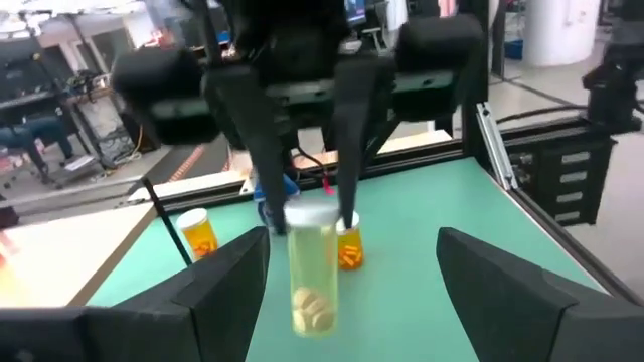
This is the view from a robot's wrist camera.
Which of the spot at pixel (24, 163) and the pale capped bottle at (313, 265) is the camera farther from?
That would be the spot at pixel (24, 163).

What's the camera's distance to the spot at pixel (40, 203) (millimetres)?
Its depth is about 3053 millimetres.

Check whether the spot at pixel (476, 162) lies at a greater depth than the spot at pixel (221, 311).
Yes

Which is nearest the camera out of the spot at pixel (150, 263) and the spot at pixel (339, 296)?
I'd say the spot at pixel (339, 296).

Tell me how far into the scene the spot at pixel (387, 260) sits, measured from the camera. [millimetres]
It's 411 millimetres away.

